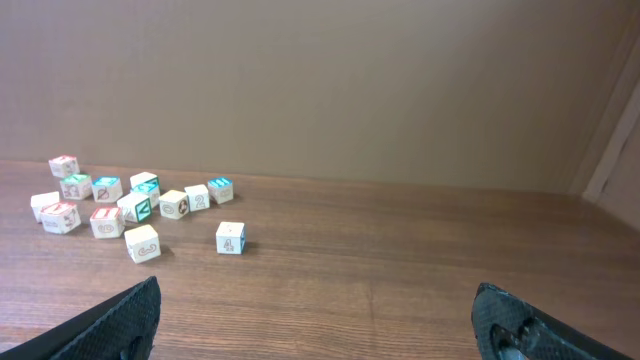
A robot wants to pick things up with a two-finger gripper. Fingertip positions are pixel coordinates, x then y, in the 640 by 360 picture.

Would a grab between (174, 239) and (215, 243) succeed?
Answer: No

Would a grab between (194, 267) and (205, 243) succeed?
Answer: No

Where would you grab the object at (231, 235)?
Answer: [[211, 242], [253, 245]]

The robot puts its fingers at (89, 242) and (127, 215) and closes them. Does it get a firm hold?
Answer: No

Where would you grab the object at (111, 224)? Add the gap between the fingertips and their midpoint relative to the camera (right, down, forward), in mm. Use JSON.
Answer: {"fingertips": [[86, 224], [133, 231]], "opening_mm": 69, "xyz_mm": [-276, 65, 430]}

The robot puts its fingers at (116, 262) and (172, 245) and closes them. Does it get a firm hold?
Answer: Yes

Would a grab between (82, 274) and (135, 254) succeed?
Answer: No

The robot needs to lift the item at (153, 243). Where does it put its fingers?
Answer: [[118, 258], [165, 242]]

